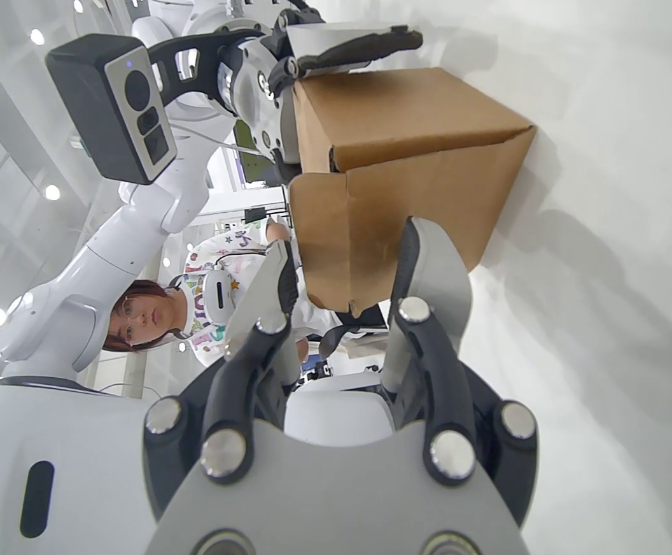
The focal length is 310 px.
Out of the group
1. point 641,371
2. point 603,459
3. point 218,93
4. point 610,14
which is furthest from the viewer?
point 218,93

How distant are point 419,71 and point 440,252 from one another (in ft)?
0.36

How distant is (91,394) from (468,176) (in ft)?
1.65

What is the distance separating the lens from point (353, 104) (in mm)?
118

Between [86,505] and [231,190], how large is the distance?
5.33 m

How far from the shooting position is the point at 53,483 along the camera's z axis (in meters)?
0.32

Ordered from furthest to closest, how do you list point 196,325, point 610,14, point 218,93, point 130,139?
point 196,325 > point 218,93 > point 130,139 > point 610,14

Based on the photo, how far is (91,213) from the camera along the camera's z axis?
14.467 feet

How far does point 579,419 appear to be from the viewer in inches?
4.73

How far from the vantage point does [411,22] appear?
164mm

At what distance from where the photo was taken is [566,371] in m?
0.12

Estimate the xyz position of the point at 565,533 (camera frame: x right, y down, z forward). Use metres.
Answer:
(0.114, 0.129, 0.145)

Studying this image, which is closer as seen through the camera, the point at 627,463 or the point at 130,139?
the point at 627,463

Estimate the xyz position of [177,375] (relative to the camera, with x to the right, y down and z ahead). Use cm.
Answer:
(-229.8, 140.6, 467.1)

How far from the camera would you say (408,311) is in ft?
0.27

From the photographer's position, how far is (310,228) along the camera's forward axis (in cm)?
11.7

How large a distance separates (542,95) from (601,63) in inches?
0.92

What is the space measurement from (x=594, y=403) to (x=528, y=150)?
0.336ft

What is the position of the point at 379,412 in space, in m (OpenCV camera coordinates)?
(0.073, 0.223, 0.525)

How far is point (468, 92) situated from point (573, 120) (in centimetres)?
5.3

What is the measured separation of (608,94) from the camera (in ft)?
0.24

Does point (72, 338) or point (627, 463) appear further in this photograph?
point (72, 338)

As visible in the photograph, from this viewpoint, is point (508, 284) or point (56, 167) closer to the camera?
point (508, 284)
